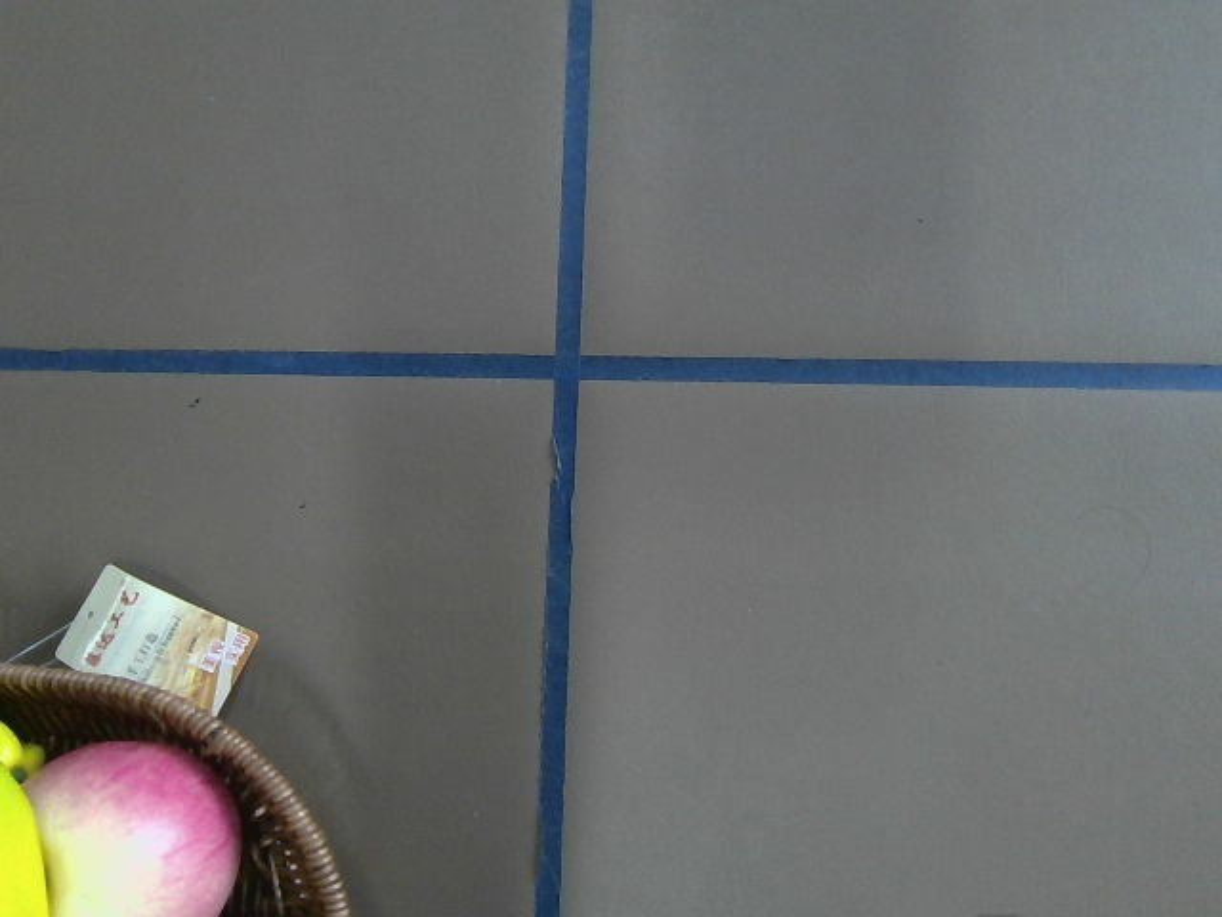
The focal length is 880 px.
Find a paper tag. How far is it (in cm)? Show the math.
Pixel: (134, 631)
Edges: (81, 611), (233, 682)
Apparent size = √((233 - 81)² + (682 - 611)²) = 168 px
Actual size ≈ 7.0 cm
Distance = focal length · actual size / apparent size = 880 · 7.0 / 168 = 36.7 cm
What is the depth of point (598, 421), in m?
0.360
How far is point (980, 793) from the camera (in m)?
0.340
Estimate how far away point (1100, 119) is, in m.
0.347
